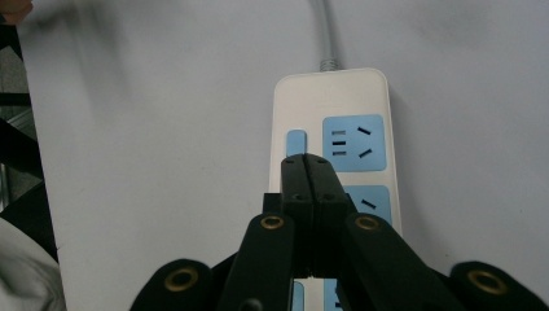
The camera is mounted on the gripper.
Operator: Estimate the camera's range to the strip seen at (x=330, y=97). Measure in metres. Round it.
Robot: 0.17 metres.
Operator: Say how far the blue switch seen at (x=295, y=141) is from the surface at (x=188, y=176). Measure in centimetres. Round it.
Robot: 9 centimetres.
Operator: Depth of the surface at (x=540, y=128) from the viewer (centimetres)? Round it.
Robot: 16 centimetres.
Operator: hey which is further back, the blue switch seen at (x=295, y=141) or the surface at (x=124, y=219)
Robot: The surface at (x=124, y=219).
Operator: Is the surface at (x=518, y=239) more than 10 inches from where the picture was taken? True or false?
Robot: False.
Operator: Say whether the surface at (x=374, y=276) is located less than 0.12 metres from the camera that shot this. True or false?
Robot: True.
